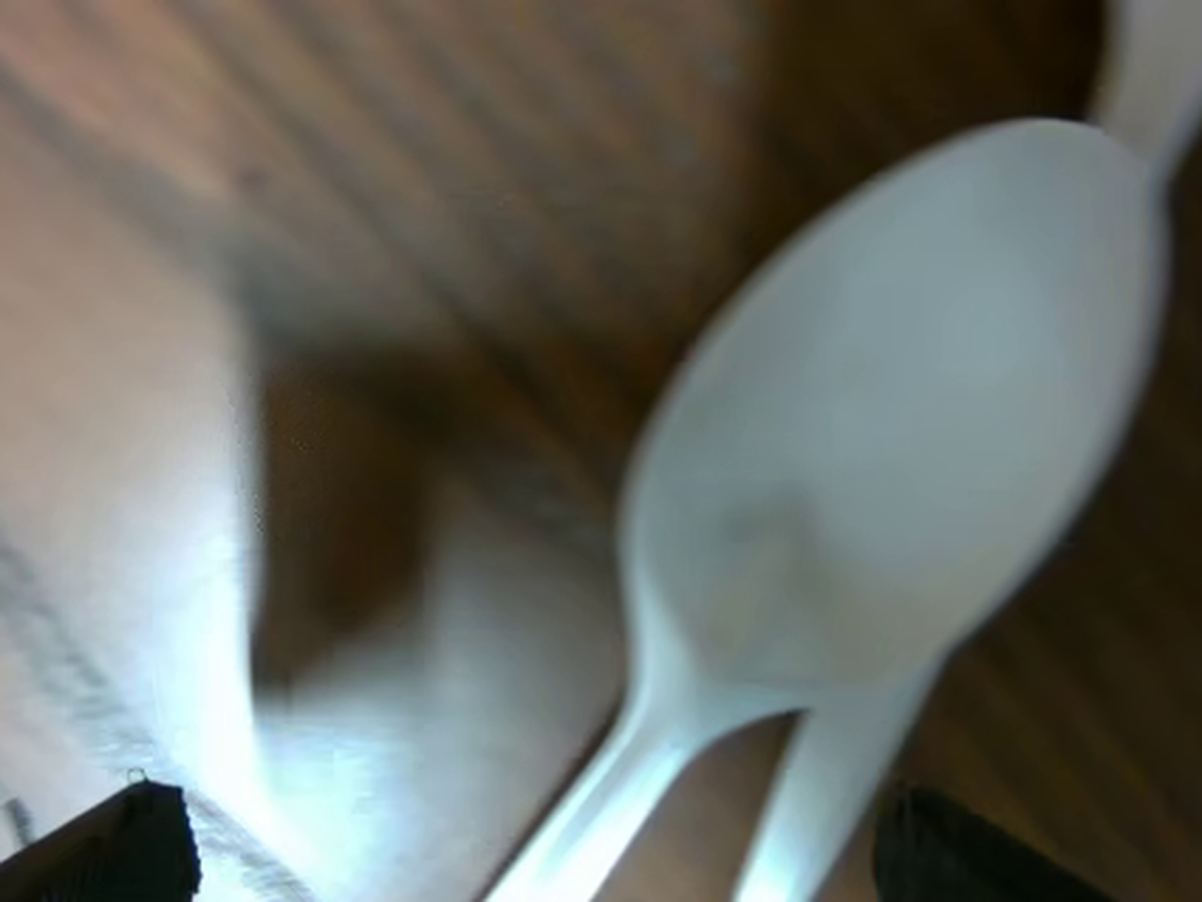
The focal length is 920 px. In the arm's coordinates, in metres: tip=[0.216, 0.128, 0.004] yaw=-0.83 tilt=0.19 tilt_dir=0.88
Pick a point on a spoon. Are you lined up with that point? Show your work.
Spoon: pixel (1189, 43)
Going straight down, the gripper lands at: (518, 749)
Gap right in the image ~ 0.063 m
Gap up in the image ~ 0.078 m
Image right, in the arm's axes = (cos(yaw), sin(yaw)) = (cos(-0.83), sin(-0.83)) = (0.675, -0.738)
Image up, in the arm's axes = (-sin(yaw), cos(yaw)) = (0.738, 0.675)
Move = gap right * image right + gap up * image up = 0.063 * (0.675, -0.738) + 0.078 * (0.738, 0.675) = (0.100, 0.006) m
New position = tip + move = (0.216, 0.128) + (0.100, 0.006) = (0.316, 0.134) m
Length of the move = sqrt(0.100**2 + 0.006**2) = 0.100 m
Lined up (within 0.02 m)? 0.100 >= 0.02, so no
